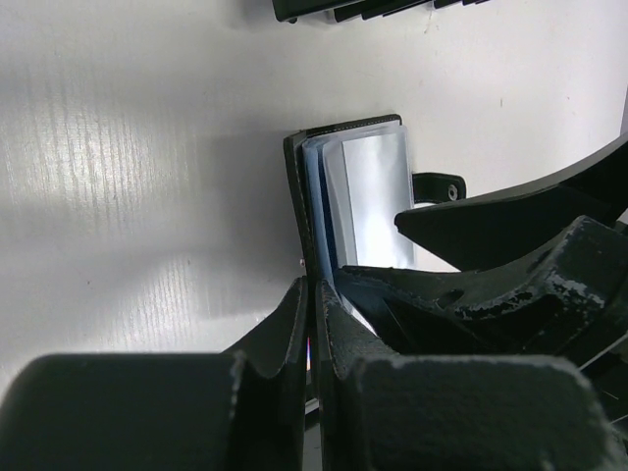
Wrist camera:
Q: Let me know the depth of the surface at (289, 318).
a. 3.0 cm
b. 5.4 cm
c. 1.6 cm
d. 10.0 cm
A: d
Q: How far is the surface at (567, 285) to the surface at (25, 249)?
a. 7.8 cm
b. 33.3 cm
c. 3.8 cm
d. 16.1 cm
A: d
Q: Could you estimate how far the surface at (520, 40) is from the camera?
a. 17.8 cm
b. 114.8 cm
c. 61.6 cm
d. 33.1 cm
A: d
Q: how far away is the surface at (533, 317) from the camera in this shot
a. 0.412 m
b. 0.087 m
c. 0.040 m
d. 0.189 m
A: b
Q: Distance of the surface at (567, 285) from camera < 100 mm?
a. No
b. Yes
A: b
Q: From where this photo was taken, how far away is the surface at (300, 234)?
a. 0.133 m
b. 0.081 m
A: a
